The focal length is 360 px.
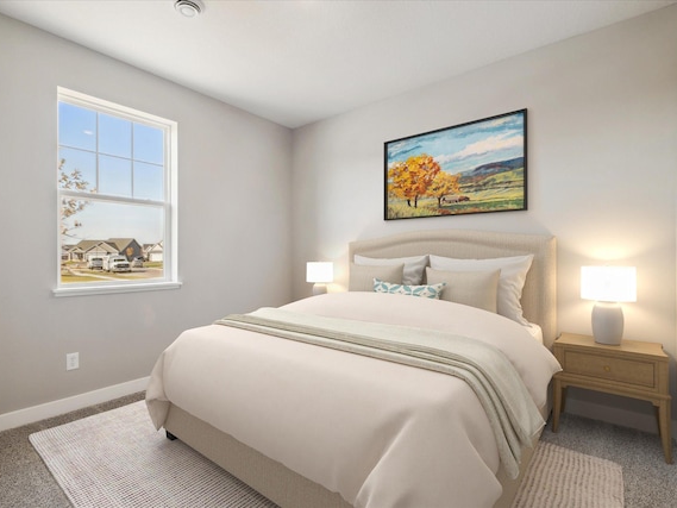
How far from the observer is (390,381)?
1.27m

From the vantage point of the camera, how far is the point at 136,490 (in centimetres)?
168

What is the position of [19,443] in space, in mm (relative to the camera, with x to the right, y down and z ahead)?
(-1882, 1118, 2130)

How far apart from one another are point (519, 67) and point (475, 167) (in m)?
0.80

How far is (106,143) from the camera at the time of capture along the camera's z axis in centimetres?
288

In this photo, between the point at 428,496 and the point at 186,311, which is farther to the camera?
the point at 186,311

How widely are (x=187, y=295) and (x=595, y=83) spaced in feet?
12.0

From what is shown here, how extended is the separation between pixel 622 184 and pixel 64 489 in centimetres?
361

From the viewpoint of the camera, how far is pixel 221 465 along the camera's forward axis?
5.72ft

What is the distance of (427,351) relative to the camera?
1472 mm

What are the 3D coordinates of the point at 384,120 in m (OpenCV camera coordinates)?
(0.46, -1.32, 3.52)

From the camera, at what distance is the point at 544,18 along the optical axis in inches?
90.8

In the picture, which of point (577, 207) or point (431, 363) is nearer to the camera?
point (431, 363)

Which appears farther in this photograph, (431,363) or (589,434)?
(589,434)

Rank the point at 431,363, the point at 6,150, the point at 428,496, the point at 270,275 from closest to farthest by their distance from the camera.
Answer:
1. the point at 428,496
2. the point at 431,363
3. the point at 6,150
4. the point at 270,275

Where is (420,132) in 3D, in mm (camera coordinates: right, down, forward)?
(763, -1122, 3273)

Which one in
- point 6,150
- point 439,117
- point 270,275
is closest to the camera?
point 6,150

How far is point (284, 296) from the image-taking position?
4.28 meters

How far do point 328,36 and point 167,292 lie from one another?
2458mm

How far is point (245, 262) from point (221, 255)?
299mm

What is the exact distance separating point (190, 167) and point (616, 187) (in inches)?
134

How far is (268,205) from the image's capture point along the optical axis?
405cm

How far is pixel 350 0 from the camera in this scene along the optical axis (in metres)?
2.16
